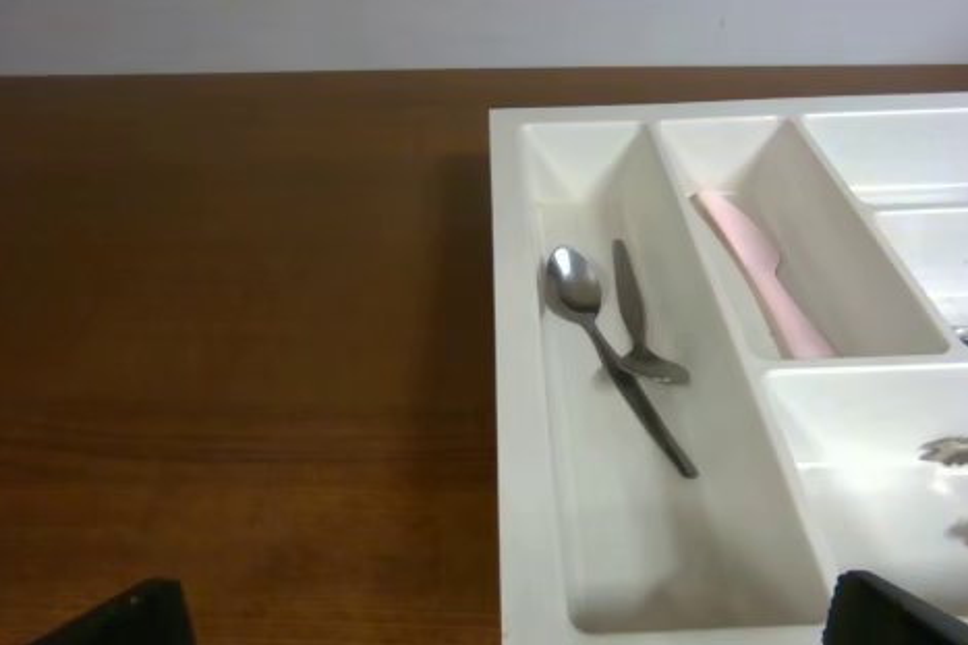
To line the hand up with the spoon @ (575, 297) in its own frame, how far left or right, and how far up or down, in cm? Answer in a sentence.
It's 3.0 centimeters to the right and 4.3 centimeters down in the gripper's frame.
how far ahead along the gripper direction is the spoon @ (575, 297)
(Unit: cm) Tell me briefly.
24.9 centimeters ahead.
